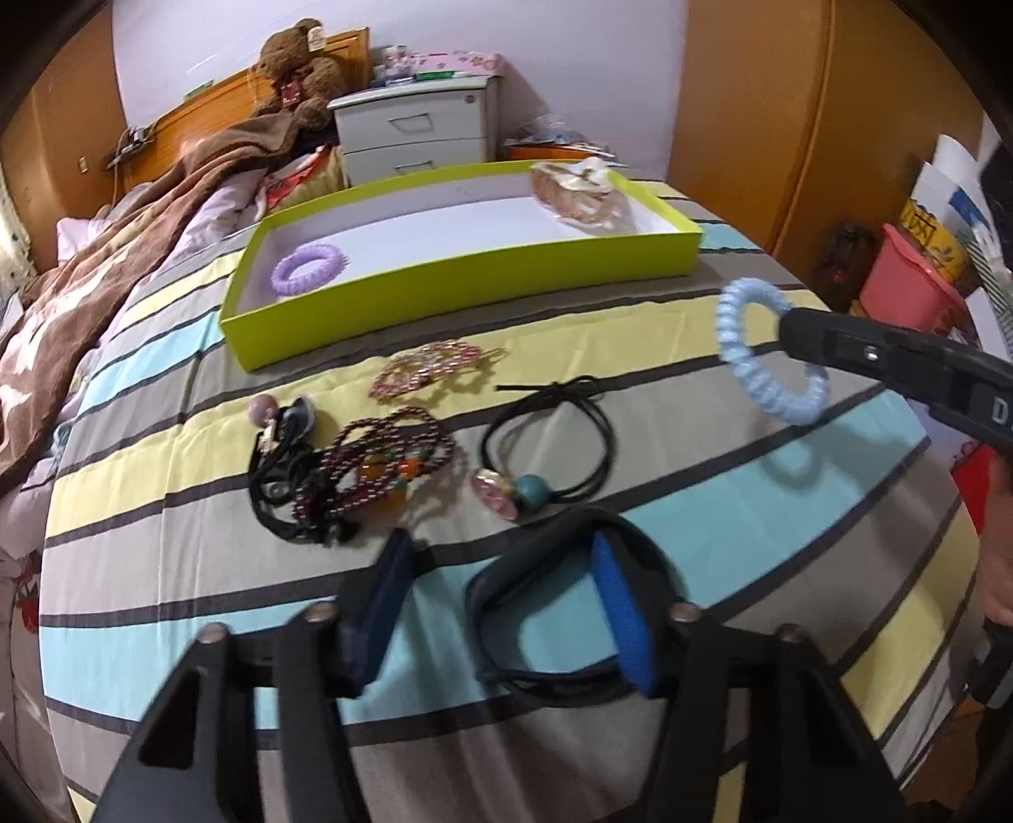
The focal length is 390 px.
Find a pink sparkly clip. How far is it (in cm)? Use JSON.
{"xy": [409, 370], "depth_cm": 16.6}
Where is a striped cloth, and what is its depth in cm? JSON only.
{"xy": [195, 561], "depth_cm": 11.5}
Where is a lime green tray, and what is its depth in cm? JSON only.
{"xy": [437, 241], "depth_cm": 23.5}
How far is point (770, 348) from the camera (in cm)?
18.1
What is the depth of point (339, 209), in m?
0.244
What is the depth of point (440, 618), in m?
0.110
